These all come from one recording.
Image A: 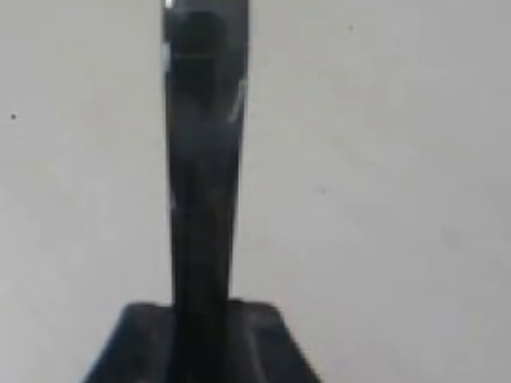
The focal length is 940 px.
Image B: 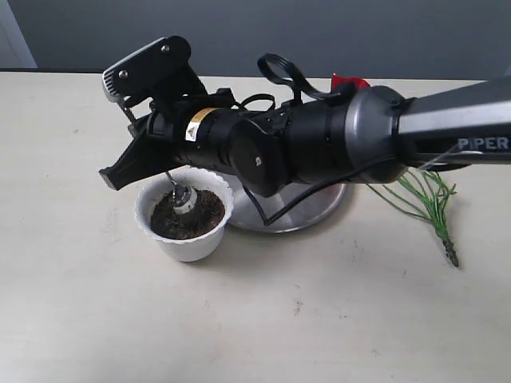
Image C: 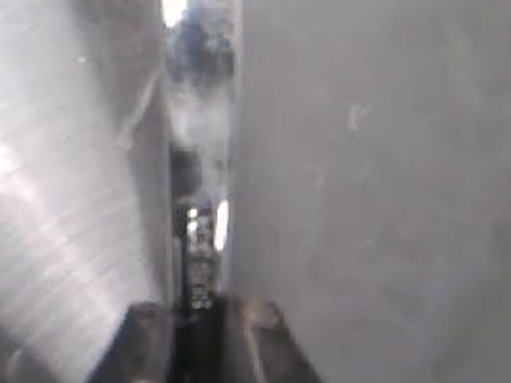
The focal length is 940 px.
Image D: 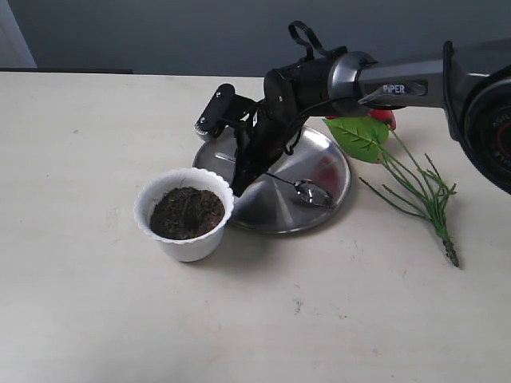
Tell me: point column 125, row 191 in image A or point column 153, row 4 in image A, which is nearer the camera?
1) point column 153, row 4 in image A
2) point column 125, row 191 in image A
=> 2
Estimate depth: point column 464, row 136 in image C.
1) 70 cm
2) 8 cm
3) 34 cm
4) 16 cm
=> 4
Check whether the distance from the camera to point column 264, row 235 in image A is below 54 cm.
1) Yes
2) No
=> 1
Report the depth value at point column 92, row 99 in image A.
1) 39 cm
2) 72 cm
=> 1
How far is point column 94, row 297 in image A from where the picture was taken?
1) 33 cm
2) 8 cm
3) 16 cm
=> 1
